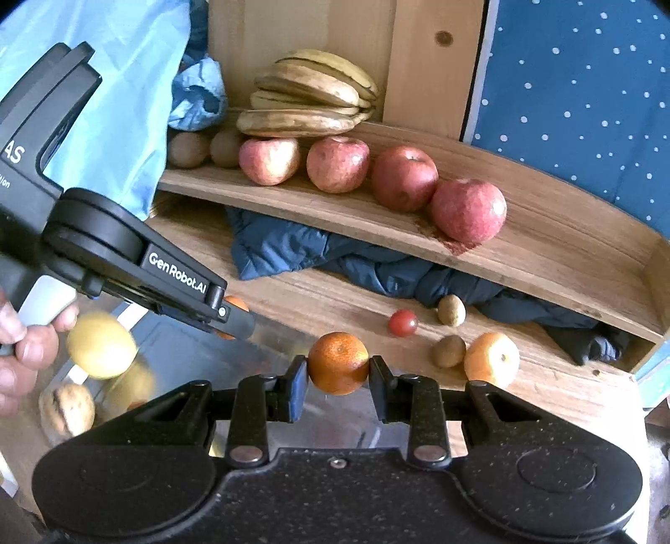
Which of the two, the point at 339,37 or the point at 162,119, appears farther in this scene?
the point at 162,119

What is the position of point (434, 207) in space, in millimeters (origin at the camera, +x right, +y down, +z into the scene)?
(85, -73, 263)

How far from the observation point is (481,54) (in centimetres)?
21.7

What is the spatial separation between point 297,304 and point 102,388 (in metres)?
0.198

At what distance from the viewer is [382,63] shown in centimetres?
26.5

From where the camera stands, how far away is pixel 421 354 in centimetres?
25.9

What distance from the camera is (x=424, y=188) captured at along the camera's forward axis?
10.40 inches

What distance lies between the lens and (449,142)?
283 millimetres

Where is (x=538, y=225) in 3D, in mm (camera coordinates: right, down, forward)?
(221, -71, 291)

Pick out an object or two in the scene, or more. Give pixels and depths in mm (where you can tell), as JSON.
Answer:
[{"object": "dark blue padded cloth", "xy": [293, 251], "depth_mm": 308}, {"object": "raised wooden shelf", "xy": [545, 247], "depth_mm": 275}, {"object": "lemon", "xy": [101, 344], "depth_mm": 184}, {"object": "walnut", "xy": [67, 408]}, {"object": "orange", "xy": [491, 359], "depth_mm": 215}, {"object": "cherry tomato", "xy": [403, 322], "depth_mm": 263}]

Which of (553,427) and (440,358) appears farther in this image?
(440,358)

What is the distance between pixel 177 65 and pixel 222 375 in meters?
0.375

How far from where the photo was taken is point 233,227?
0.343 metres

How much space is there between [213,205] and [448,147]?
0.315 m

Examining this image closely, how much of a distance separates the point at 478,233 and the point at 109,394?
0.340m

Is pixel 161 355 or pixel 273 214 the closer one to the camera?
pixel 161 355

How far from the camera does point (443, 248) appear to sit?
0.261m

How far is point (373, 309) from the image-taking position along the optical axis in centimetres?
29.4
